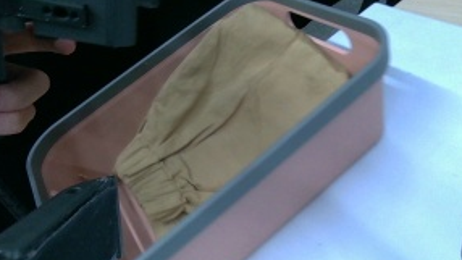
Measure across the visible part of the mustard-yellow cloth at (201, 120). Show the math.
True size ≈ 21.2 cm
Endpoints: (127, 184), (302, 34)
Size in the image = sqrt((302 - 127)^2 + (184 - 34)^2) = 230 px
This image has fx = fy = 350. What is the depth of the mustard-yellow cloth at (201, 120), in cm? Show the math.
Distance from the camera = focal length * true size / size in the image = 350 * 21.2 / 230 = 32.3 cm
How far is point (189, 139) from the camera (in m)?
0.327
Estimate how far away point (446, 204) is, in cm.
24.6
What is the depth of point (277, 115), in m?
0.313
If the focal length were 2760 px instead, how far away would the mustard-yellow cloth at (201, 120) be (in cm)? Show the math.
Distance from the camera = focal length * true size / size in the image = 2760 * 21.2 / 230 = 254.4 cm
